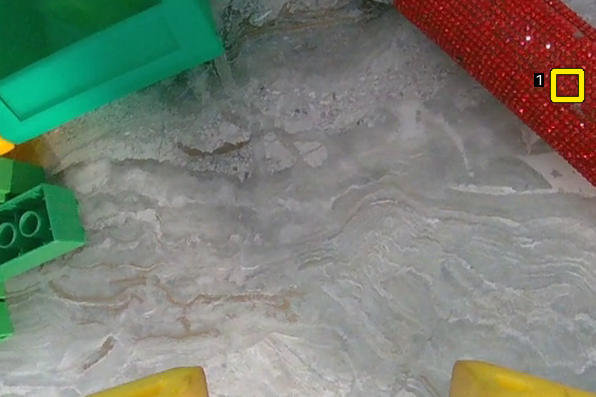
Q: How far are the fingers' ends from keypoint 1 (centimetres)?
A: 12.5
